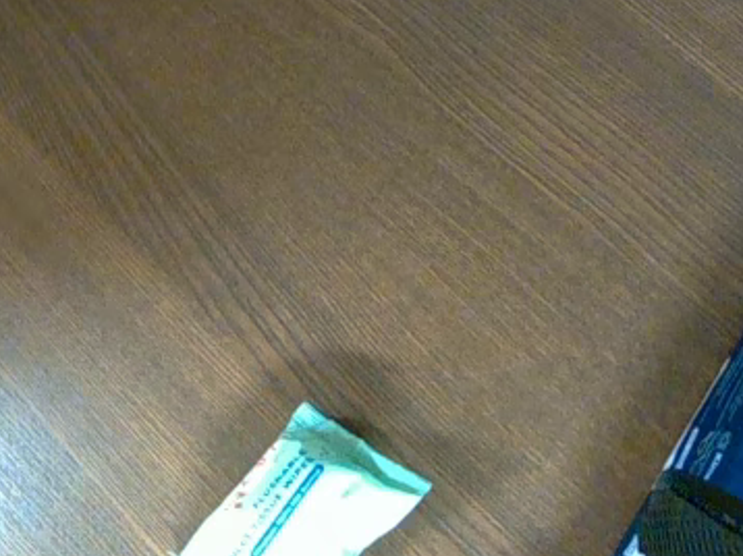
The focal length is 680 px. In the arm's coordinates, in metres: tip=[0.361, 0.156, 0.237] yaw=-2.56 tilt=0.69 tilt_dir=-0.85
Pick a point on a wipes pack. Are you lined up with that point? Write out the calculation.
Wipes pack: at (322, 496)
Going straight down, the gripper lands at: (365, 456)
Offset right in the image ≈ -0.018 m
Offset up in the image ≈ -0.017 m
Image right, in the arm's axes = (cos(yaw), sin(yaw)) = (cos(-2.56), sin(-2.56)) = (-0.836, -0.549)
Image up, in the arm's axes = (-sin(yaw), cos(yaw)) = (0.549, -0.836)
Move = offset right × image right + offset up × image up = -0.018 × (-0.836, -0.549) + (-0.017) × (0.549, -0.836) = (0.006, 0.024) m
Target = tip + move = (0.361, 0.156) + (0.006, 0.024) = (0.367, 0.180) m
Distance to move = √(0.006² + 0.024²) = 0.025 m
Lined up (within 0.02 m)? 0.025 ≥ 0.02, so no
